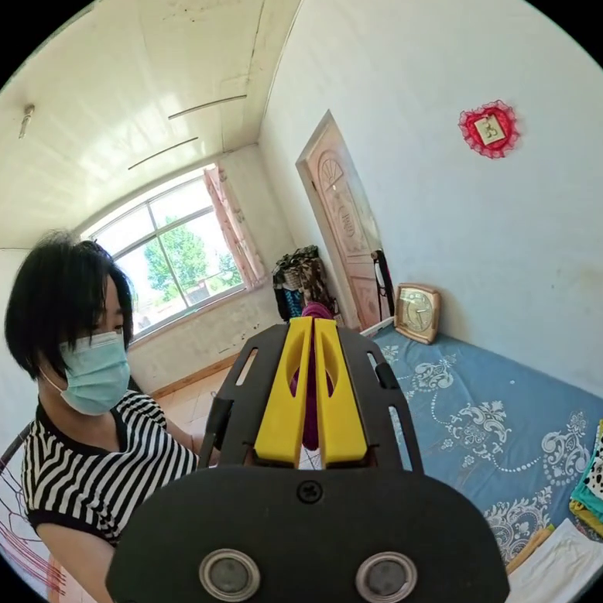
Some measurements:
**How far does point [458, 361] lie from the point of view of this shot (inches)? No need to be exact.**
It's 38 inches away.

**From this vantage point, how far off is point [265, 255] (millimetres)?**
About 3419 millimetres from the camera.

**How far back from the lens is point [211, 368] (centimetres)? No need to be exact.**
Point [211, 368] sits about 342 centimetres away.

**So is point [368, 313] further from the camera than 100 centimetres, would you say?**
Yes

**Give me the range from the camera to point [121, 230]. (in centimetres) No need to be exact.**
303 centimetres from the camera.

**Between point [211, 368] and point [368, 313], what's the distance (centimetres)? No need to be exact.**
Roughly 271 centimetres.

